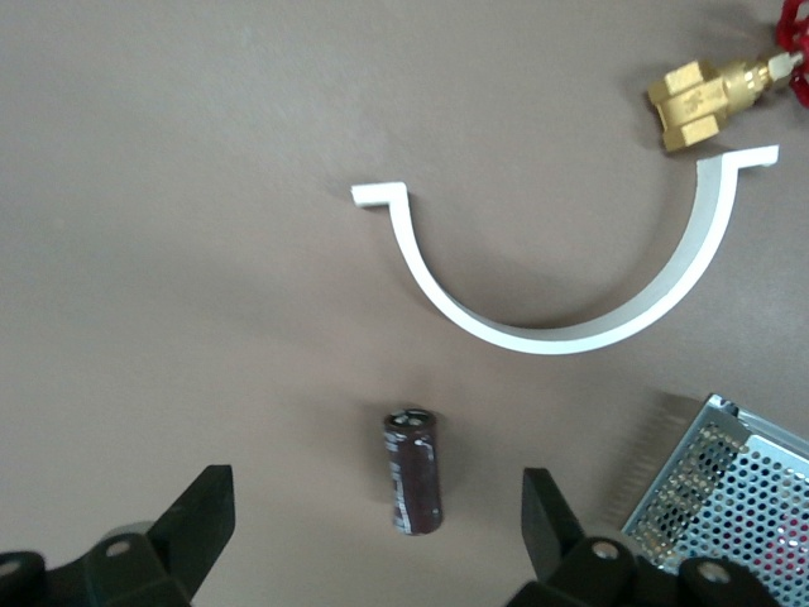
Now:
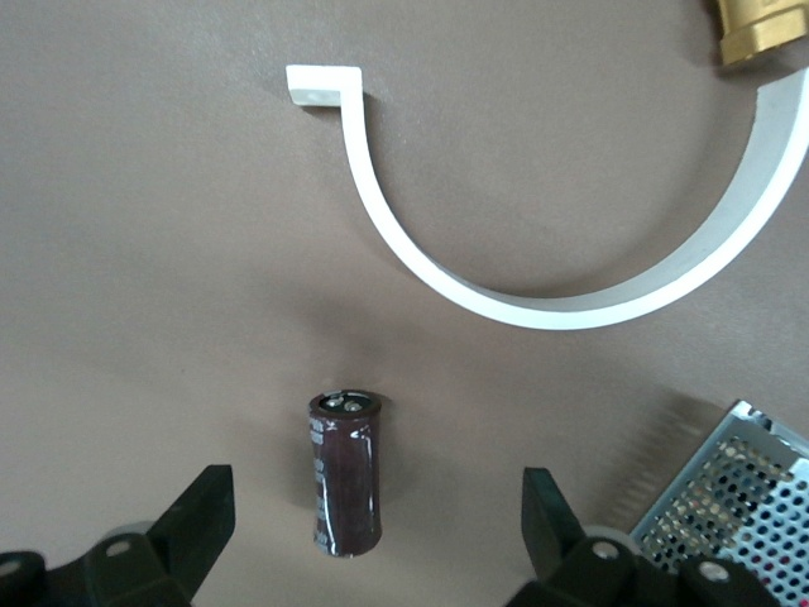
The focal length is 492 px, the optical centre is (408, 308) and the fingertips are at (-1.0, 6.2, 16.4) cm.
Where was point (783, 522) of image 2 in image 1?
[745, 484]
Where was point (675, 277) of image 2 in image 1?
[648, 307]
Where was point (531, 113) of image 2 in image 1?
[529, 194]
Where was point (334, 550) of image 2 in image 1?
[409, 530]
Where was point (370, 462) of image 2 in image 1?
[432, 463]
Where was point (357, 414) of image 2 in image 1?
[419, 427]
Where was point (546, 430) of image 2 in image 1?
[564, 429]
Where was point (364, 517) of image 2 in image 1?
[430, 504]
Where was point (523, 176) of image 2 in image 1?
[528, 240]
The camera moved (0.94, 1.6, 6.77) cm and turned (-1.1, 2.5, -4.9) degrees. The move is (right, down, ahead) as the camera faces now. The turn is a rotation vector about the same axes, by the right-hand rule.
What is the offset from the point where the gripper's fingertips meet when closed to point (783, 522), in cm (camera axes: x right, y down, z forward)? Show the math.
Match in image 1: (745, 484)
Lens distortion: small
Without the rotation = (745, 484) rotated by (1.1, -2.5, 4.9) degrees = (697, 495)
Shift in x = 697 − 783 = -86 px
Pixels from centre = 697 − 408 = 289 px
Depth = (focal length × move right − pixels from centre × move ahead) / shift = (492 × 0.94 − 289 × 6.77) / (-86) = (462.48 − 1956.53) / (-86) = -1494.05 / (-86) = 17.4 cm
Right of the camera ≈ 13.4 cm
Down from the camera ≈ 7.7 cm
From the fingertips = (right, down, depth) − fingertips = (13.4, 7.7, 17.4) − (-1.0, 6.2, 16.4) = (14.4, 1.5, 1.0) cm
Between the fingers? no
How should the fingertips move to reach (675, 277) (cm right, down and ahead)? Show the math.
Match in image 1: (648, 307)
Lens distortion: small
Without the rotation = (648, 307) rotated by (1.1, -2.5, 4.9) degrees = (622, 317)
Shift in x = 622 − 675 = -53 px
Pixels from centre = 622 − 408 = 214 px
Depth = (focal length × move right − pixels from centre × move ahead) / shift = (492 × 0.94 − 214 × 6.77) / (-53) = (462.48 − 1448.78) / (-53) = -986.3 / (-53) = 18.6 cm
Right of the camera = (x − centre x) × depth / focal length = (675 − 408) × 18.6 / 492 = 10.1 cm
Down from the camera = (y − centre y) × depth / focal length = (277 − 308) × 18.6 / 492 = -1.2 cm
From the fingertips = (right, down, depth) − fingertips = (10.1, -1.2, 18.6) − (-1.0, 6.2, 16.4) = (11.1, -7.4, 2.2) cm
Between the fingers? no
